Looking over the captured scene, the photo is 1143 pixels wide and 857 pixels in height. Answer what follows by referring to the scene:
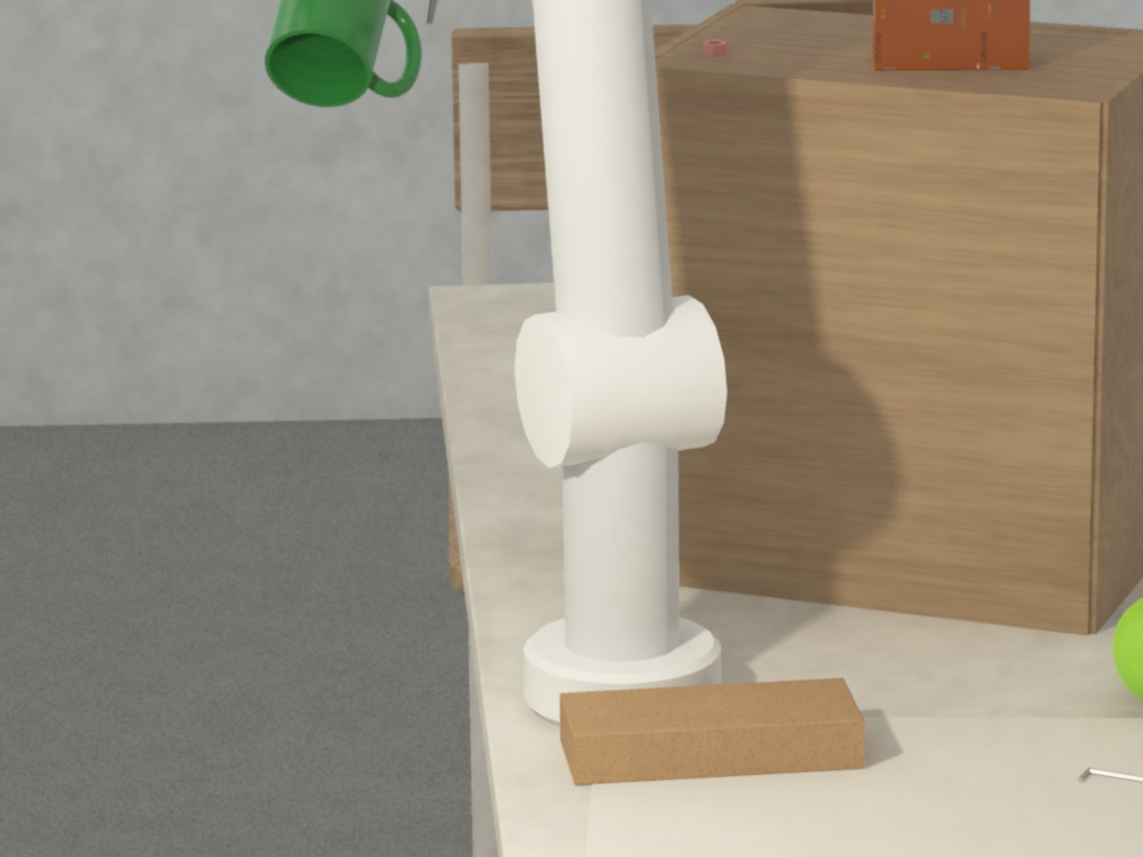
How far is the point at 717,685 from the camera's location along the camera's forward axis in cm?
256.7

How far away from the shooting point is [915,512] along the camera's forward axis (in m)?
2.737

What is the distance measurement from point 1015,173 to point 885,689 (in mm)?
302

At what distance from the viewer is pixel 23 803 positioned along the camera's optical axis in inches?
189.00

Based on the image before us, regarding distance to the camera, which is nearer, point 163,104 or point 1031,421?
point 1031,421

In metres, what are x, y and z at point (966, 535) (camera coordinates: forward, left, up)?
(2.730, -0.230, -0.063)

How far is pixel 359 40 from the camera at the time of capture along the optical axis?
2.861 m

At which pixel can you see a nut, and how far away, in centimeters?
(714, 48), 274.1 centimeters

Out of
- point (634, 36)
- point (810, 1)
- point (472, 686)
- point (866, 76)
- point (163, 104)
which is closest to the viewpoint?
point (634, 36)

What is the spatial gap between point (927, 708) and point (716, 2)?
333.4 centimetres

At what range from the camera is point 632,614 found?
8.460 feet

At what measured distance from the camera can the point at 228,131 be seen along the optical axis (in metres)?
5.908

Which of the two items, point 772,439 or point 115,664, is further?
point 115,664

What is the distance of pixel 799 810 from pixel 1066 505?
0.325 metres

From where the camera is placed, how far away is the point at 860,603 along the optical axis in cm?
276.8

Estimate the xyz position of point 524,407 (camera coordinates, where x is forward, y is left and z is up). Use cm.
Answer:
(258.4, 2.6, 1.2)

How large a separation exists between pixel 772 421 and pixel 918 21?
0.252 m

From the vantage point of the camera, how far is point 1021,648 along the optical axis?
2.700 m
